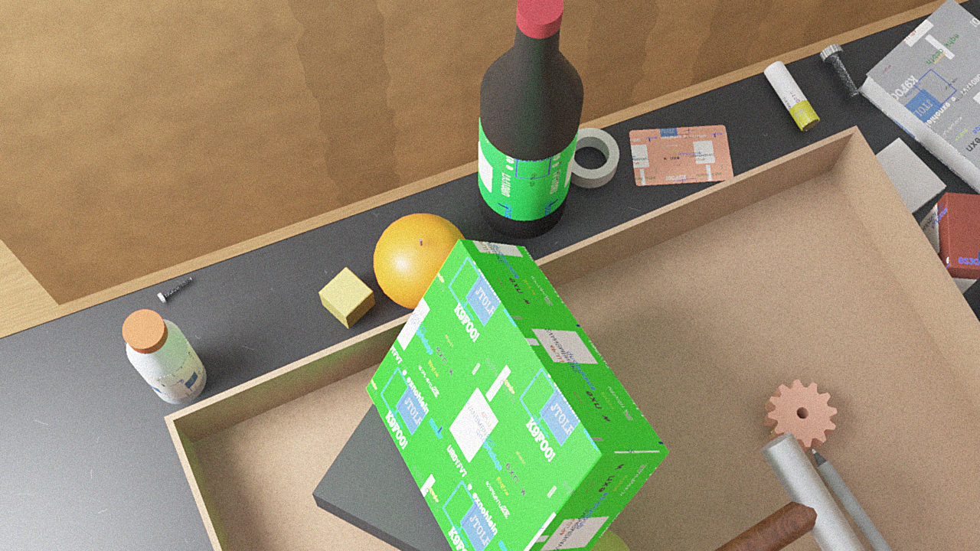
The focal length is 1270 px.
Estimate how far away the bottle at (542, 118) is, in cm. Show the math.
Real span ~ 7.3 cm
Edge pixels: (479, 117), (579, 120)
Apparent span = sqrt((579 - 479)**2 + (120 - 117)**2) = 100 px
Distance = focal length * real span / apparent span = 1270 * 7.3 / 100 = 92.7 cm
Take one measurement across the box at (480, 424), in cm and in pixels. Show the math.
Real span ~ 16.7 cm
Edge pixels: (412, 473), (593, 345)
Apparent span = sqrt((593 - 412)**2 + (473 - 345)**2) = 222 px
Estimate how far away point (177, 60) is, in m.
1.305
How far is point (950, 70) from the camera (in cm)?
112.4
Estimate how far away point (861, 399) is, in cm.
104.0
